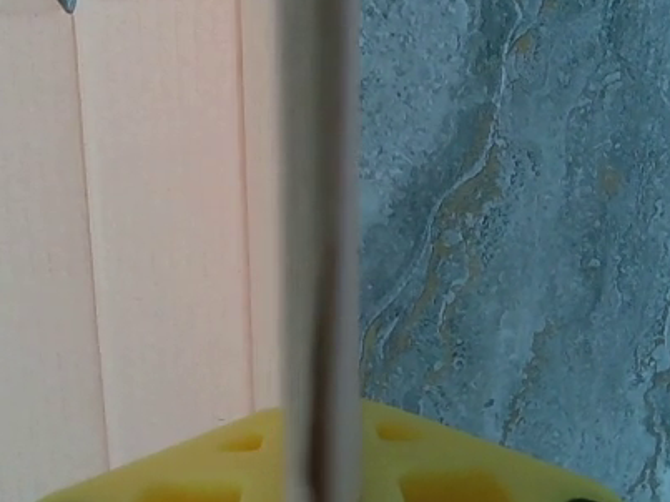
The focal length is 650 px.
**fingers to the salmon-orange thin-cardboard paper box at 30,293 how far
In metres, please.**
0.093m

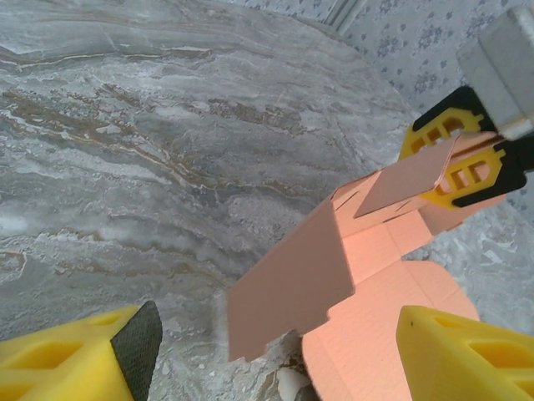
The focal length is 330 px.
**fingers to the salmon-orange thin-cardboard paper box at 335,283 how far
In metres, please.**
0.030m

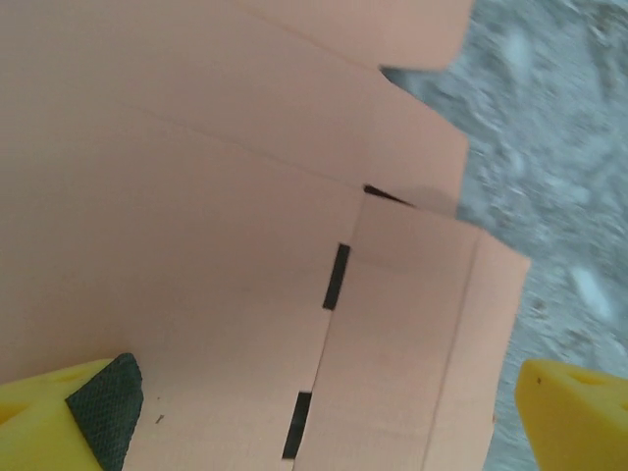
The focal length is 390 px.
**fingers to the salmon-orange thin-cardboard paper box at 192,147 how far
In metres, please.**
0.074m

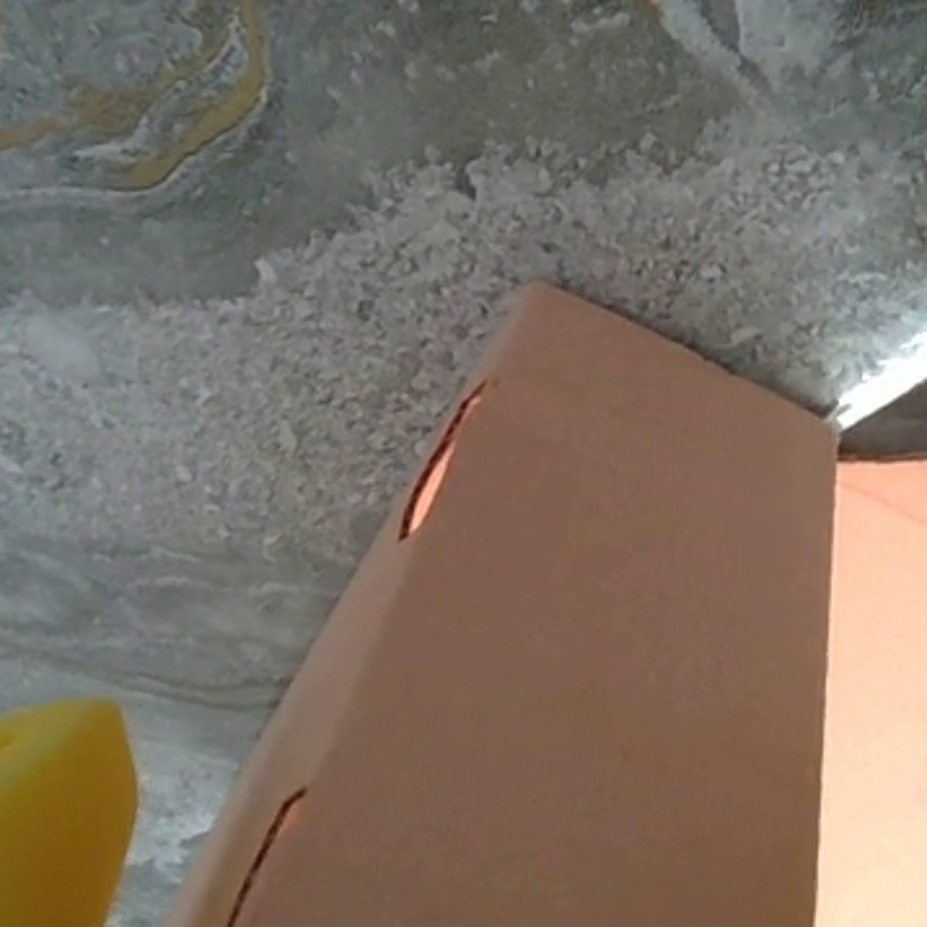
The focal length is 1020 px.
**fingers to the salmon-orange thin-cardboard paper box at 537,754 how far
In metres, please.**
0.013m

